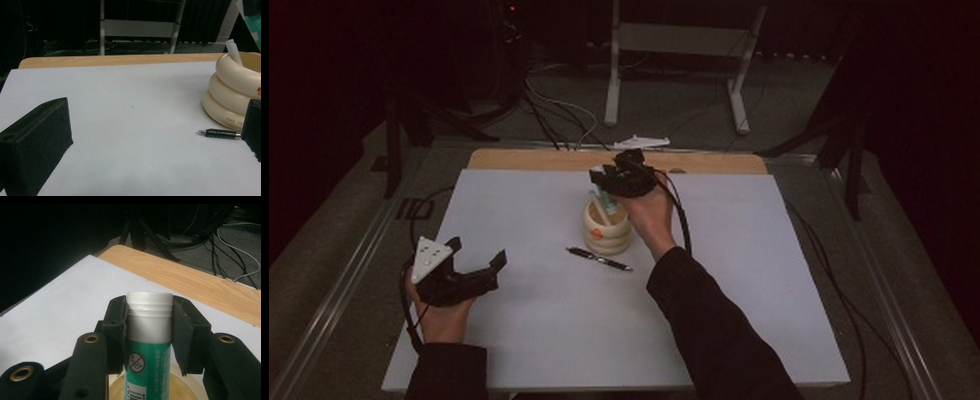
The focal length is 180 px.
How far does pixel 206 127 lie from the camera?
27.4cm

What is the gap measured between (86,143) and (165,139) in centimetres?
10.7

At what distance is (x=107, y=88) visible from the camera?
334 mm

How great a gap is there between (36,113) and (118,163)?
159mm

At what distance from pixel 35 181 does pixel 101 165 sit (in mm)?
154

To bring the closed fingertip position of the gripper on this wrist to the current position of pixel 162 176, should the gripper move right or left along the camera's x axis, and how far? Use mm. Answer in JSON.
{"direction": "right", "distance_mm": 22}

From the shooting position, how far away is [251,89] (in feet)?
0.739

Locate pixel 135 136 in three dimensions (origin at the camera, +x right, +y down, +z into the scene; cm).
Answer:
(0.8, 5.4, 24.8)

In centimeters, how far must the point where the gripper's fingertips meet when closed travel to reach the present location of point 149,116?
17.3

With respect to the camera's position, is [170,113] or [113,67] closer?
[170,113]

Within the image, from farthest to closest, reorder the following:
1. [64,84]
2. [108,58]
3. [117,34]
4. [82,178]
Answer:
[117,34] > [108,58] > [64,84] > [82,178]

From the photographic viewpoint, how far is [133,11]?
1.804 m

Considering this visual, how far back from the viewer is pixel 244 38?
1259 mm

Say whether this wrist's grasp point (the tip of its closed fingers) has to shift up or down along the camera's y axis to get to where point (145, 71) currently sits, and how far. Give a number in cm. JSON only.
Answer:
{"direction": "up", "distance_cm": 6.8}

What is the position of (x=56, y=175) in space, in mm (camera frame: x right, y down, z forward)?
(-80, 84, 195)

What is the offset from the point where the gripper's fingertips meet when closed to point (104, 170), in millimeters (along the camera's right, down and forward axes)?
(-45, 76, 90)

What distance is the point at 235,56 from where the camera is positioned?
0.251 meters

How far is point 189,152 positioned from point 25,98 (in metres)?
0.264

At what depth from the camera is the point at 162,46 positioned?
7.134 feet

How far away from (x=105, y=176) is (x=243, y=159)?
183 millimetres

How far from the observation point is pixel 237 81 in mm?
233

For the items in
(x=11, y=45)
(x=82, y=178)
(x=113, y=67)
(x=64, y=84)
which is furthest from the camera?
(x=11, y=45)

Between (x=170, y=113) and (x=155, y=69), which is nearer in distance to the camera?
(x=170, y=113)

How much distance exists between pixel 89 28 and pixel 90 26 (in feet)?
0.059

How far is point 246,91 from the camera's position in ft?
0.755

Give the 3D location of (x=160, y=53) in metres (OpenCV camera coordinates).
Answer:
(0.345, -0.513, 2.030)

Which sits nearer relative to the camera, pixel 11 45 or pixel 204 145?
pixel 204 145
